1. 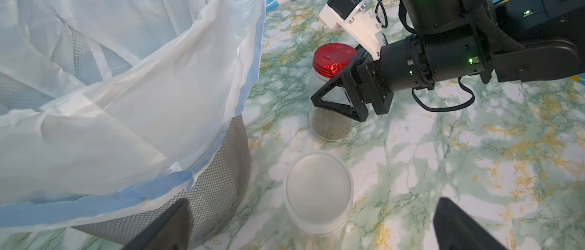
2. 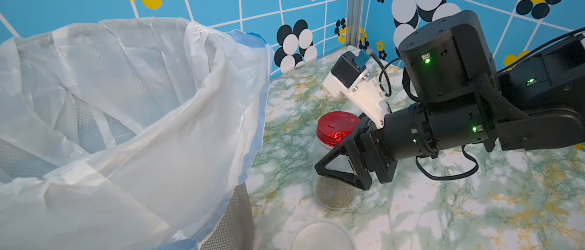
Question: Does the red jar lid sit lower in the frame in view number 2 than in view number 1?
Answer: Yes.

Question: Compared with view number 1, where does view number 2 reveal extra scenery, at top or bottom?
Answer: Top.

